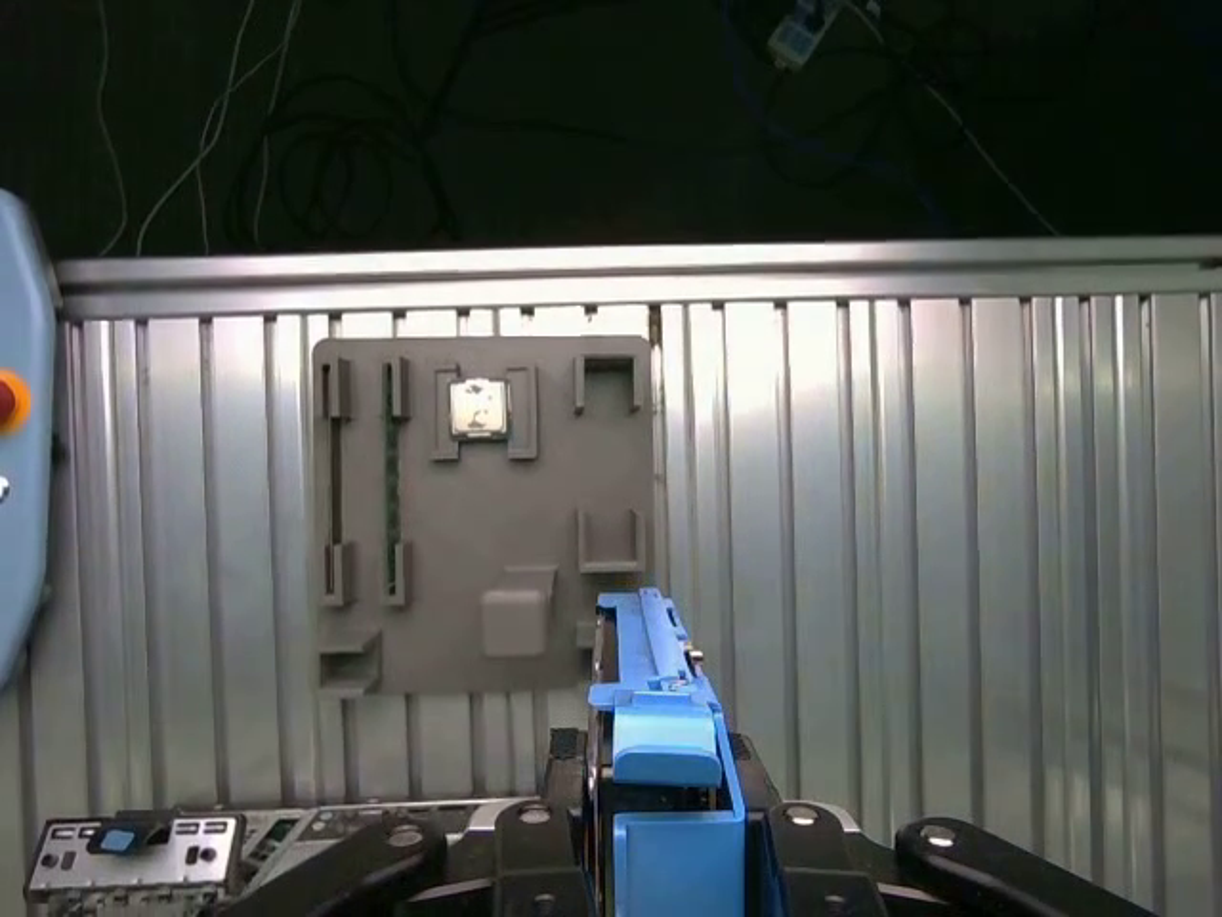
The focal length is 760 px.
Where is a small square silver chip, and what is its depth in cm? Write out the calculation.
Pixel: (474, 407)
Opposite edges: (478, 379), (478, 438)
Span in pixels = 438 - 379 = 59 px
Actual span: about 3.5 cm
Depth = focal length * actual span / span in pixels = 760 * 3.5 / 59 = 45.1 cm
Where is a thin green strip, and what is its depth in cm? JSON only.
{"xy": [392, 503], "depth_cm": 45.4}
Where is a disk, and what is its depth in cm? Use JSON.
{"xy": [640, 660], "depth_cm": 16.9}
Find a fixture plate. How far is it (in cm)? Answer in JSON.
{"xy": [449, 575], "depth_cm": 46.1}
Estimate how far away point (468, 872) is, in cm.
10.2
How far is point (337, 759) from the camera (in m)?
0.468
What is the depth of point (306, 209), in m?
1.271
